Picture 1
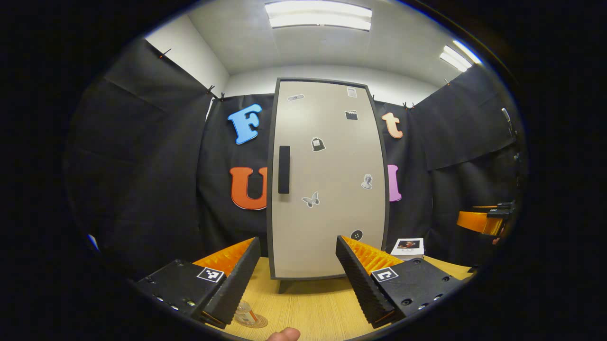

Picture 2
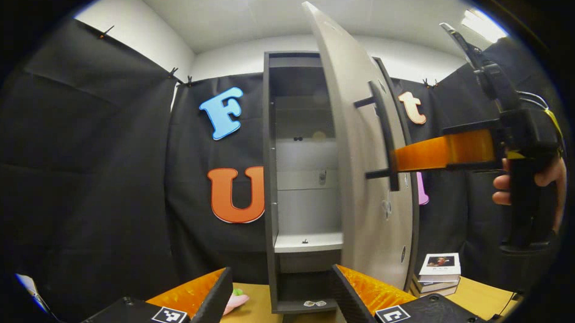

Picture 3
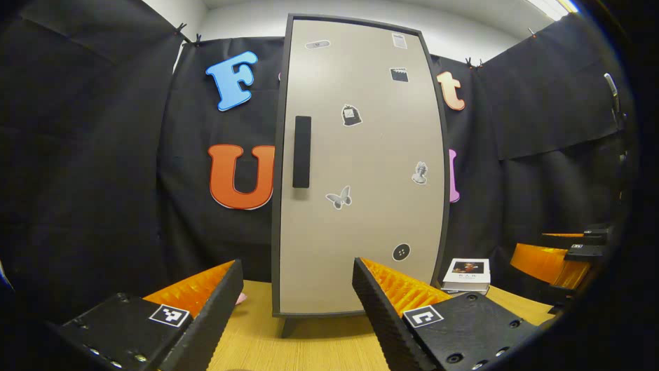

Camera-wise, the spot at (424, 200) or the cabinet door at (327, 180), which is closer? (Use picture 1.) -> The cabinet door at (327, 180)
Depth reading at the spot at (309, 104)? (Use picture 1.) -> Roughly 47.5 centimetres
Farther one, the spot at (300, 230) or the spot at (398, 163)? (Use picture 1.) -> The spot at (398, 163)
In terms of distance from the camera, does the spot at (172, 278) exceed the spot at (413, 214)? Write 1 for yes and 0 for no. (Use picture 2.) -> 1
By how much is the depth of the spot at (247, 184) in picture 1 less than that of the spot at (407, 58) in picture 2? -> 37.7 centimetres
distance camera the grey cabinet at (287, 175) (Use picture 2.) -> Roughly 68.7 centimetres
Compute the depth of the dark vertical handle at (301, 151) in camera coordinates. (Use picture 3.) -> Roughly 40.9 centimetres
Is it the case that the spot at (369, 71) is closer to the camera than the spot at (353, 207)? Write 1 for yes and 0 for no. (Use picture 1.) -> 0
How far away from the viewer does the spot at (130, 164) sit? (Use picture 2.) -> Roughly 66.3 centimetres
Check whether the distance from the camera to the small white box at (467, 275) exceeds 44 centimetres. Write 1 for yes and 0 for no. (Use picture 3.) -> 1
